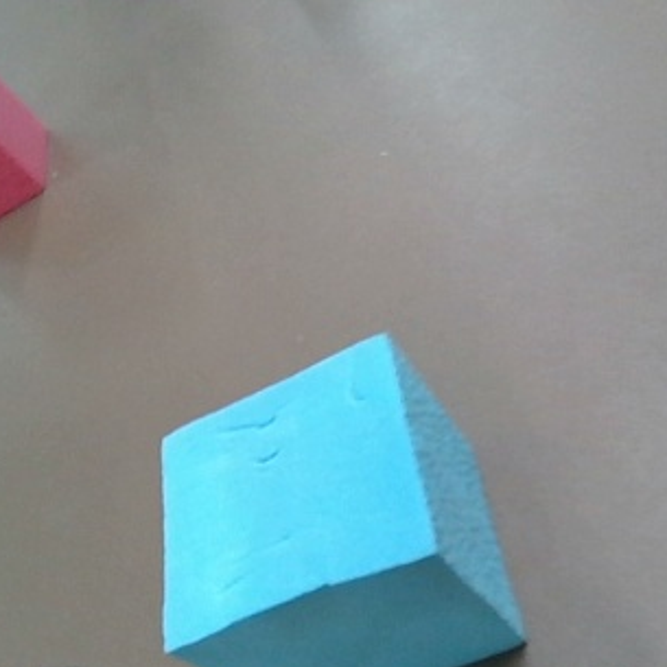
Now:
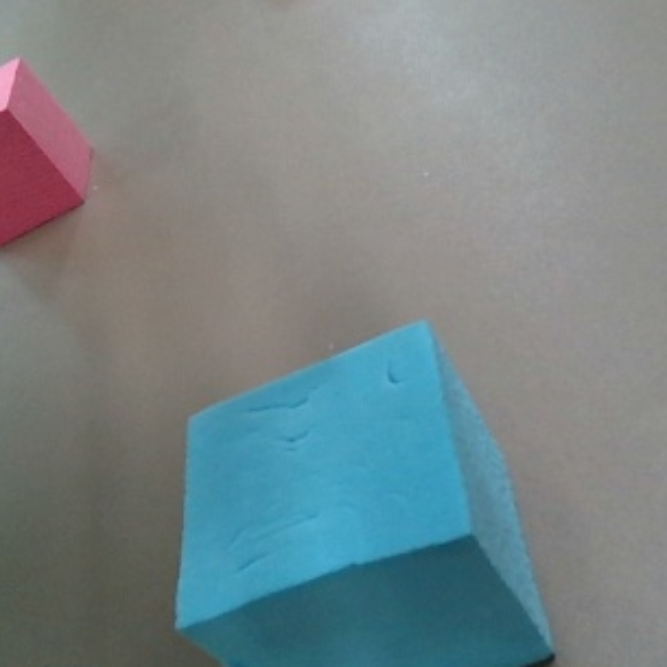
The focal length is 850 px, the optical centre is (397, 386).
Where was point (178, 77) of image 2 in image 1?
[129, 51]
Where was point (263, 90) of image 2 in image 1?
[217, 64]
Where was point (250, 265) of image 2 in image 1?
[215, 254]
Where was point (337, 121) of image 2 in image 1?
[293, 97]
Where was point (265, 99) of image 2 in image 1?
[219, 74]
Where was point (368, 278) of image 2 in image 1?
[333, 266]
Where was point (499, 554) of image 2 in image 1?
[467, 560]
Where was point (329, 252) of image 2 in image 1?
[292, 239]
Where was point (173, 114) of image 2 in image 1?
[128, 92]
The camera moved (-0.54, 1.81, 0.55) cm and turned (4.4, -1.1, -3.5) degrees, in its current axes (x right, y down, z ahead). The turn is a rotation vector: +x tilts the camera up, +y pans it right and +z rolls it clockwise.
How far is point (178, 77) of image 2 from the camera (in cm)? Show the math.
In image 1: (129, 51)
Lens distortion: small
Without the rotation = (129, 51) rotated by (-4.4, 1.1, 3.5) degrees = (172, 111)
Parallax in y = 111 − 77 = 34 px
Pixels from centre = 111 − 386 = -275 px
Depth = (focal length × move down − pixels from centre × move ahead) / parallax = (850 × 1.81 − (-275) × 0.55) / 34 = (1538.5 − (-151.25)) / 34 = 1689.75 / 34 = 49.7 cm
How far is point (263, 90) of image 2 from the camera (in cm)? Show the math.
In image 1: (217, 64)
Lens distortion: small
Without the rotation = (217, 64) rotated by (-4.4, 1.1, 3.5) degrees = (256, 128)
Parallax in y = 128 − 90 = 38 px
Pixels from centre = 128 − 386 = -258 px
Depth = (focal length × move down − pixels from centre × move ahead) / parallax = (850 × 1.81 − (-258) × 0.55) / 38 = (1538.5 − (-141.9)) / 38 = 1680.4 / 38 = 44.2 cm
